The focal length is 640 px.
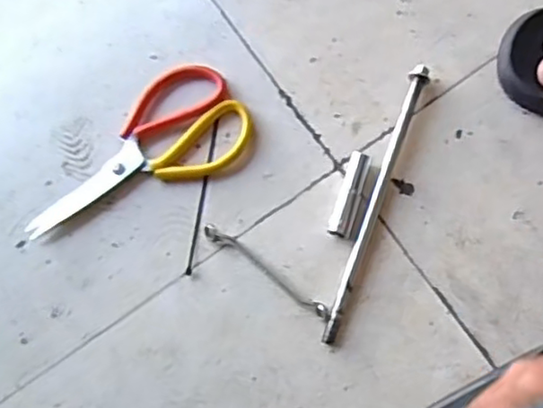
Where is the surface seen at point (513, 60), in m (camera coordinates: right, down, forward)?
(0.226, -0.133, 0.592)

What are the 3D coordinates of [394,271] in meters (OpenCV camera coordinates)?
(0.112, 0.062, 0.570)

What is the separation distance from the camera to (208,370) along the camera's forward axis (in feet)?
1.838

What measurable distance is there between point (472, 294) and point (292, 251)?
16.8 centimetres

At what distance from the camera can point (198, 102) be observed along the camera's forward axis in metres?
0.625

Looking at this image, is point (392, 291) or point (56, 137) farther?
point (56, 137)

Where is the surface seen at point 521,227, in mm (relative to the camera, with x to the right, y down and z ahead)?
(230, 22, 569)

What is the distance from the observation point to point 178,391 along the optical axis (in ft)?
1.834

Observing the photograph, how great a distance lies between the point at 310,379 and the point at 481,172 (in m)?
0.249

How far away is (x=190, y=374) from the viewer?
0.562 meters

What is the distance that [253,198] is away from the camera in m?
0.601

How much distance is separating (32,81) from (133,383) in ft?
1.026

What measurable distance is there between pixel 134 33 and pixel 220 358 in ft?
1.085

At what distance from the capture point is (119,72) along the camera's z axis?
25.57 inches

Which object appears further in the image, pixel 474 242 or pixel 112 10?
pixel 112 10

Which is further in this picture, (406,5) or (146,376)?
(406,5)

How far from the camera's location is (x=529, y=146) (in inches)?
23.20

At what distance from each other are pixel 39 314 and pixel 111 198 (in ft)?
0.409

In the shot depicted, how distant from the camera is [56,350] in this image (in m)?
0.580

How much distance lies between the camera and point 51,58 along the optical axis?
2.176ft

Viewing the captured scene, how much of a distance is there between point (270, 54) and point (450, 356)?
33.5 centimetres
